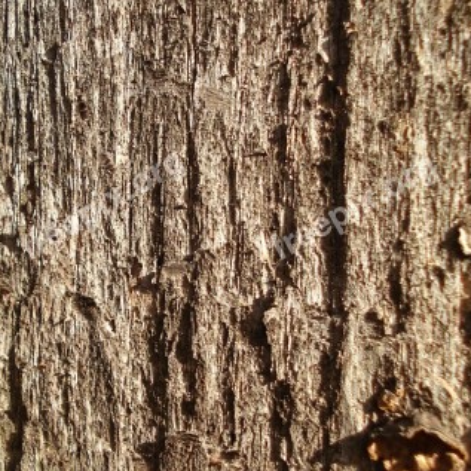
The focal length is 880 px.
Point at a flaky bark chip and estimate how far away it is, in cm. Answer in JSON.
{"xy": [418, 453], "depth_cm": 13.2}
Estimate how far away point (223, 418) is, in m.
0.14
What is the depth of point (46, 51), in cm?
14.0
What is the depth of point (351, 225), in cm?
13.5
